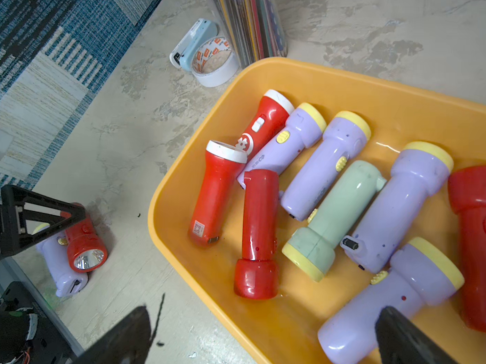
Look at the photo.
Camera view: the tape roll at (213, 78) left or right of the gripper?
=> left
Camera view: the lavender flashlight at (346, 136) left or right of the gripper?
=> right
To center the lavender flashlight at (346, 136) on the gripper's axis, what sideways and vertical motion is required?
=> 8.4 cm right / 2.5 cm up
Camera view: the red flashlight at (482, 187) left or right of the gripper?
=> right
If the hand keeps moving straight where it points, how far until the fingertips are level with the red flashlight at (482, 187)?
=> about 11.5 cm
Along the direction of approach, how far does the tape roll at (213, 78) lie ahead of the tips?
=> about 38.3 cm
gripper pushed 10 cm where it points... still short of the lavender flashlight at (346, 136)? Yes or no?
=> yes
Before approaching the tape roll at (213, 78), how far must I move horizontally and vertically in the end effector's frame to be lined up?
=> 9.1 cm left / 6.8 cm up
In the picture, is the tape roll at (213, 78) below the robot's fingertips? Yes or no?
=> no
